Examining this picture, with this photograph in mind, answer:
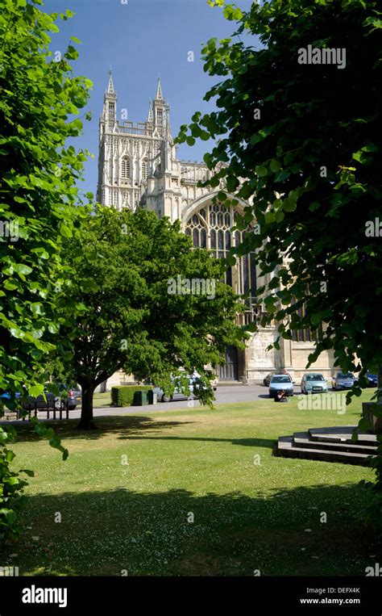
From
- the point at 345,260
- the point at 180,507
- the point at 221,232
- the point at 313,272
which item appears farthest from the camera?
the point at 221,232

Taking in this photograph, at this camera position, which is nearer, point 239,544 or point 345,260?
point 345,260

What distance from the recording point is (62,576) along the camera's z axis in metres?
4.63

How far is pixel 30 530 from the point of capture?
6.24 m

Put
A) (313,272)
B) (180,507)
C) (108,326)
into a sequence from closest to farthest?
(313,272), (180,507), (108,326)

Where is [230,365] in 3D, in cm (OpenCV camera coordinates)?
(431, 618, 5044)

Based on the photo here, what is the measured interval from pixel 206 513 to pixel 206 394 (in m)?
12.9

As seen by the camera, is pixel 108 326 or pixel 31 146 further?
pixel 108 326

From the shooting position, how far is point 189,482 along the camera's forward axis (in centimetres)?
872

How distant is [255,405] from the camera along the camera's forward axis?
25.5 meters

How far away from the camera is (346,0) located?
3.92 m

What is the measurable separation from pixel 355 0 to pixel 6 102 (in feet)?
11.2

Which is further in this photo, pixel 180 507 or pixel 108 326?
pixel 108 326

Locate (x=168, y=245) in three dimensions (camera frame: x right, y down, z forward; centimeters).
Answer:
(-93, -252, 1898)

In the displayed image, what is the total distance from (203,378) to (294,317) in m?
14.6

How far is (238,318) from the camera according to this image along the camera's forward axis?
51.8 meters

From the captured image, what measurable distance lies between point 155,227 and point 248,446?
10.7 metres

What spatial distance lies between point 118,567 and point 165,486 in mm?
3701

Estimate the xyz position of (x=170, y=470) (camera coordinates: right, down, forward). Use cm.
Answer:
(-43, 342, 987)

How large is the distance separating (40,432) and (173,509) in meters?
3.66

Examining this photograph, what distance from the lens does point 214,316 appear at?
19.6 meters

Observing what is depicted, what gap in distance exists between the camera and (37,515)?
22.5 ft

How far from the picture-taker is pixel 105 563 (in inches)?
196
